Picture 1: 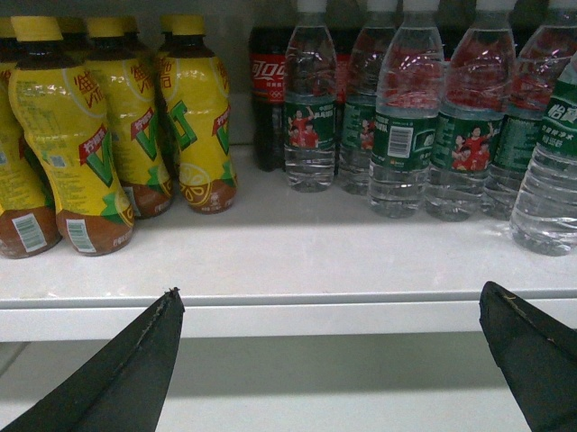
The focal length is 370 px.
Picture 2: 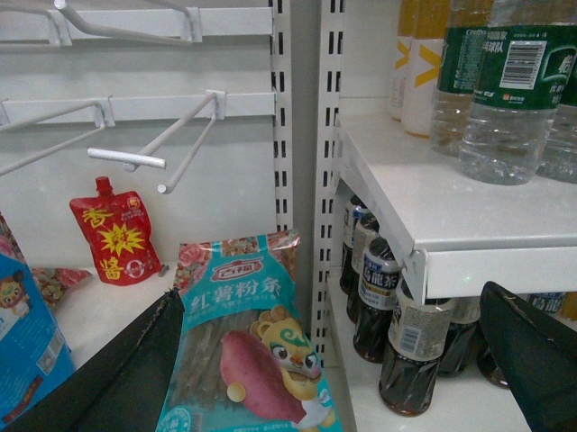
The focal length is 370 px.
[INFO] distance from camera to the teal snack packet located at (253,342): 404 millimeters
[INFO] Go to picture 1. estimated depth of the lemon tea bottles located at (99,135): 300 millimeters
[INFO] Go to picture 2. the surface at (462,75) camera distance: 326 millimeters
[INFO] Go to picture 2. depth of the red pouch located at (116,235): 535 millimeters
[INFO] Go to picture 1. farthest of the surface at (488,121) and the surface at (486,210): the surface at (486,210)
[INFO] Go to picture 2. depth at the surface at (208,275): 533 millimeters
